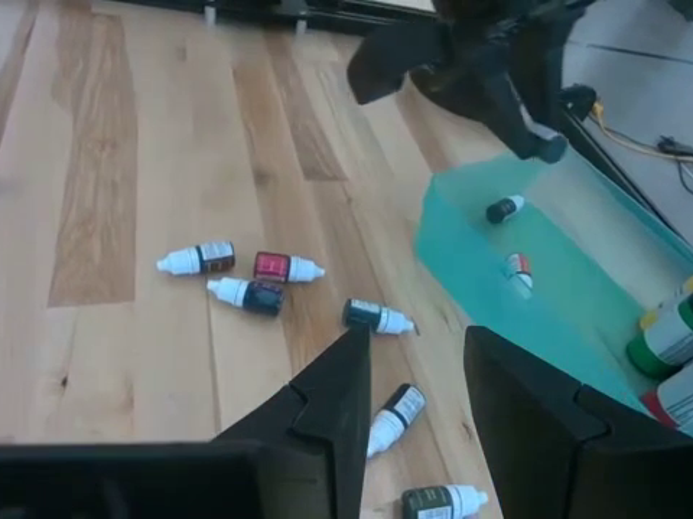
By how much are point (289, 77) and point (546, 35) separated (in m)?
0.308

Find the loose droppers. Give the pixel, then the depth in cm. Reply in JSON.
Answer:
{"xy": [259, 281], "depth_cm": 32.6}

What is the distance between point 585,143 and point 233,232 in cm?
44.5

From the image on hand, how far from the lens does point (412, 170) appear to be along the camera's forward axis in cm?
45.6

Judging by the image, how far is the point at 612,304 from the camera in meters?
0.399

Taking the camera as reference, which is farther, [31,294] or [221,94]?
[221,94]

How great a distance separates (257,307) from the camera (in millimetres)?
304

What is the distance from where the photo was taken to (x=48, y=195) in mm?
337

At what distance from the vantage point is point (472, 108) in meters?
0.300

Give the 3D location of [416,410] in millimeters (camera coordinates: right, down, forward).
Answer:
(42, 90, 276)

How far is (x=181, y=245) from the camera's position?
0.335 meters

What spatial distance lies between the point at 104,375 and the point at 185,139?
0.725 feet

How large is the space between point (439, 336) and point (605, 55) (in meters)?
3.783

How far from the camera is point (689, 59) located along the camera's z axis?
11.857 ft

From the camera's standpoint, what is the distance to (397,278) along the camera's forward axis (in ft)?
1.187

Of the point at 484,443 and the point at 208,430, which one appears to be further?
the point at 208,430

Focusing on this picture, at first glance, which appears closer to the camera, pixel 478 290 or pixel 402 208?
pixel 478 290

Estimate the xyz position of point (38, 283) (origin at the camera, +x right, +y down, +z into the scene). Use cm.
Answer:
(-18.5, 1.4, 29.2)
